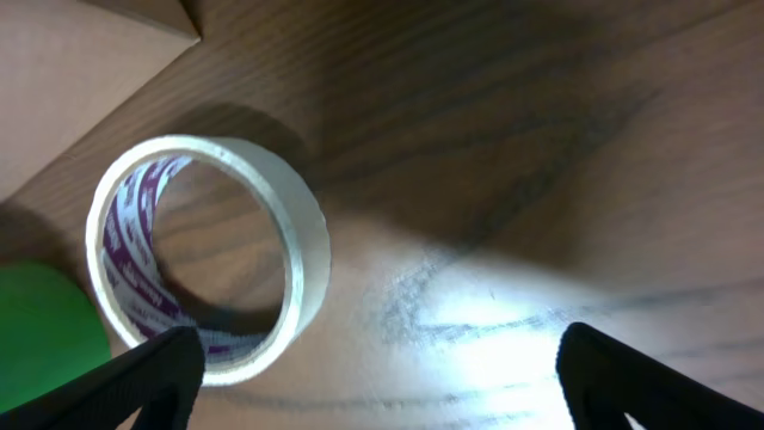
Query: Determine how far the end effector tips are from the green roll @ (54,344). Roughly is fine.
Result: It's 15 cm.
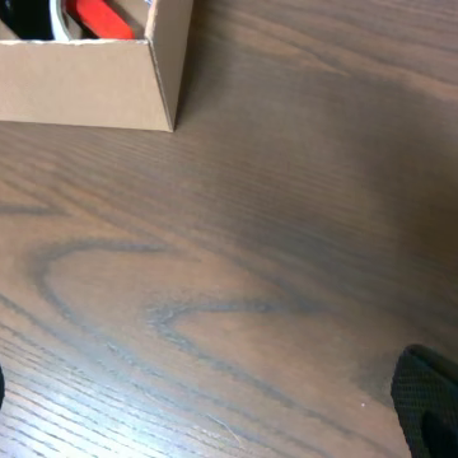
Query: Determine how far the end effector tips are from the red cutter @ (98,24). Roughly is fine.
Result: It's 30 cm.
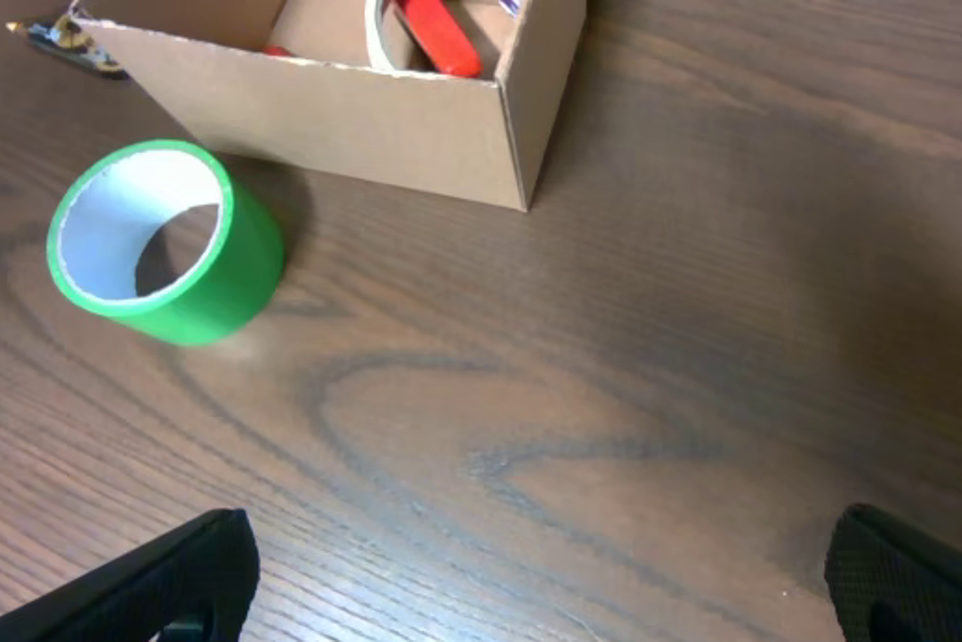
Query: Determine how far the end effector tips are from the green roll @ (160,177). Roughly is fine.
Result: It's 30 cm.
